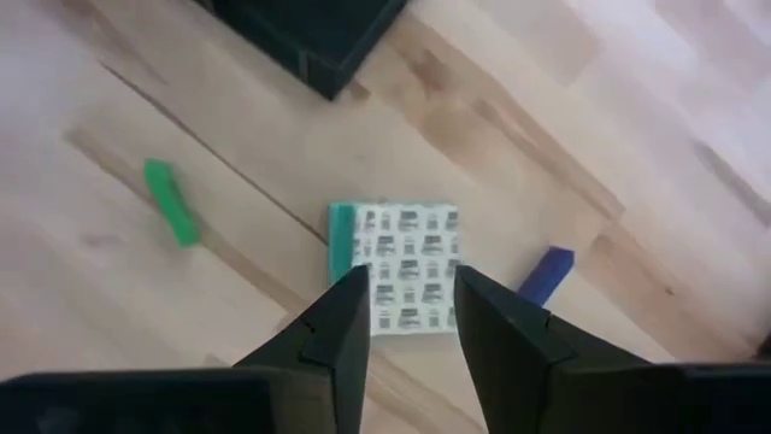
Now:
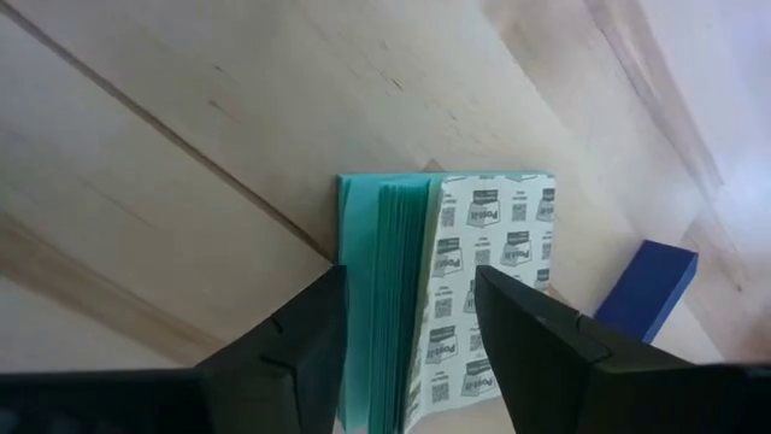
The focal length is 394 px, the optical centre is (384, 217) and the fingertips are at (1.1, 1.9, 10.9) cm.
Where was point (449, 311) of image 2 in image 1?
[388, 276]
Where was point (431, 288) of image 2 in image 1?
[376, 262]
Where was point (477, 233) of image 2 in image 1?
[405, 235]
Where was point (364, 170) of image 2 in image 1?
[346, 201]
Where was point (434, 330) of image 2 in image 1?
[379, 286]
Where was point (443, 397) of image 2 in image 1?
[386, 326]
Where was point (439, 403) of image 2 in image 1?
[384, 329]
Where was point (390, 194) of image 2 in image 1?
[350, 212]
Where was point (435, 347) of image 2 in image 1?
[381, 296]
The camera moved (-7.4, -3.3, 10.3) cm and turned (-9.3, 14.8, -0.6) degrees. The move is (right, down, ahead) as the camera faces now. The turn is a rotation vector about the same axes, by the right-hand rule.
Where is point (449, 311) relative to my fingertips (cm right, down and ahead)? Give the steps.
Same point in image 1: (388, 276)
Lens distortion: small
Without the rotation = (388, 276) rotated by (9.3, -14.8, 0.6) degrees = (284, 212)
Disparity in x = 284 - 449 = -165 px
Pixels from centre = 284 - 384 = -100 px
Depth = (focal length × move right - pixels from centre × move ahead) / disparity = (394 × (-7.4) - (-100) × 10.3) / (-165) = (-2915.6 - (-1030)) / (-165) = -1885.6 / (-165) = 11.4 cm
Right of the camera = (x - centre x) × depth / focal length = (449 - 384) × 11.4 / 394 = 1.9 cm
Down from the camera = (y - centre y) × depth / focal length = (311 - 217) × 11.4 / 394 = 2.7 cm
From the fingertips = (right, down, depth) - fingertips = (1.9, 2.7, 11.4) - (1.1, 1.9, 10.9) = (0.8, 0.8, 0.5) cm
Is that point where the fingertips would close? maybe
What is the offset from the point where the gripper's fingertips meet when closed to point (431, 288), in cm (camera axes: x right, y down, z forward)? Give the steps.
Same point in image 1: (376, 262)
Lens distortion: small
Without the rotation = (376, 262) rotated by (9.3, -14.8, 0.6) degrees = (271, 197)
Disparity in x = 271 - 431 = -160 px
Pixels from centre = 271 - 384 = -113 px
Depth = (focal length × move right - pixels from centre × move ahead) / disparity = (394 × (-7.4) - (-113) × 10.3) / (-160) = (-2915.6 - (-1163.9)) / (-160) = -1751.7 / (-160) = 10.9 cm
Right of the camera = (x - centre x) × depth / focal length = (431 - 384) × 10.9 / 394 = 1.3 cm
Down from the camera = (y - centre y) × depth / focal length = (288 - 217) × 10.9 / 394 = 2.0 cm
From the fingertips = (right, down, depth) - fingertips = (1.3, 2.0, 10.9) - (1.1, 1.9, 10.9) = (0.2, 0.1, 0.0) cm
Is that point where the fingertips would close? yes
